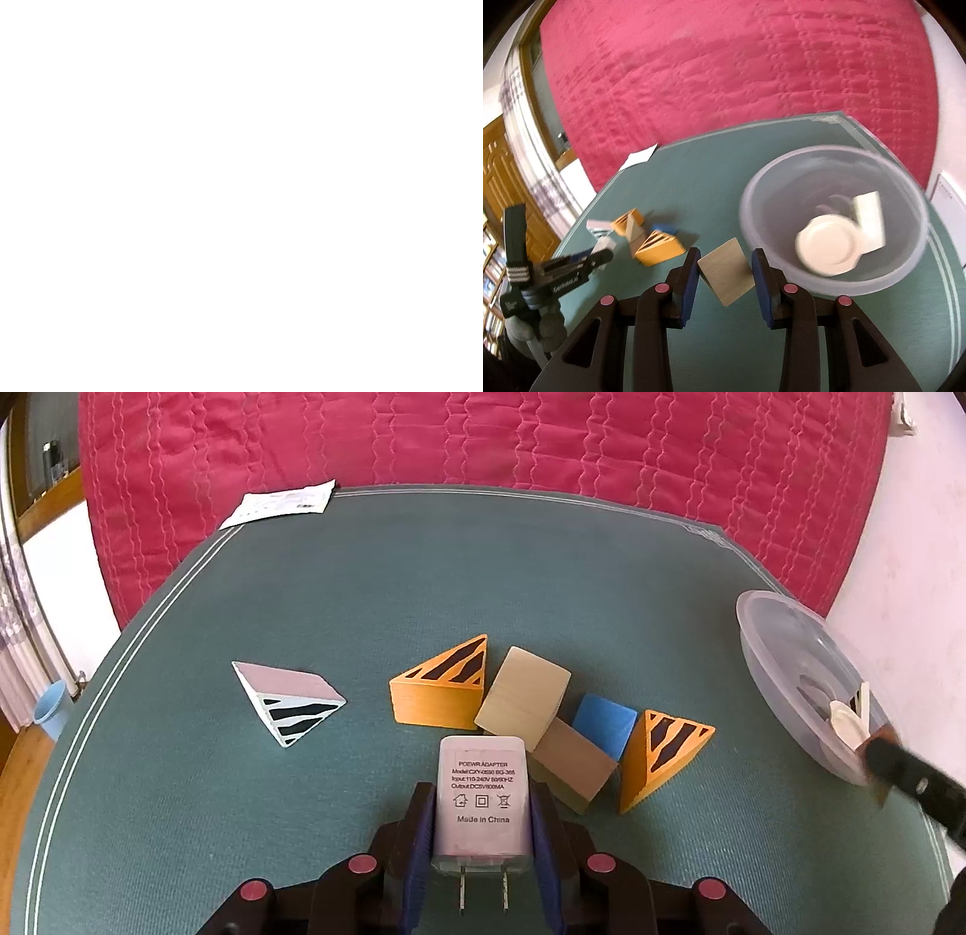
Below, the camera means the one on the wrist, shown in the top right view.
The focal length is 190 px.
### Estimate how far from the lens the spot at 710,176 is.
Roughly 350 millimeters from the viewpoint.

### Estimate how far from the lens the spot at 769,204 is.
Roughly 231 millimeters from the viewpoint.

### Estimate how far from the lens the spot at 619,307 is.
Roughly 65 millimeters from the viewpoint.

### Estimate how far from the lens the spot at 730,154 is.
Roughly 394 millimeters from the viewpoint.

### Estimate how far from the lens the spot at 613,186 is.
Roughly 510 millimeters from the viewpoint.

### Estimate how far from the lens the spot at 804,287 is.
Roughly 118 millimeters from the viewpoint.

